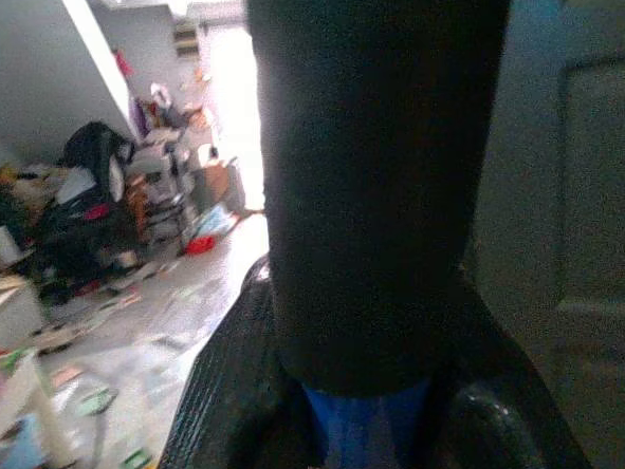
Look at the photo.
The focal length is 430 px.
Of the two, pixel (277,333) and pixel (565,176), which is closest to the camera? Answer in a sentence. Pixel (277,333) is closer.
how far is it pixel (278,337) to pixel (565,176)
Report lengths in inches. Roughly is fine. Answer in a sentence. It's about 28 inches.
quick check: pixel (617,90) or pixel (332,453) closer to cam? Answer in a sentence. The nearer one is pixel (332,453).
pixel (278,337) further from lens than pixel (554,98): nope
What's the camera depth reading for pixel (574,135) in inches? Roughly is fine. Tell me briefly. About 24 inches from the camera.
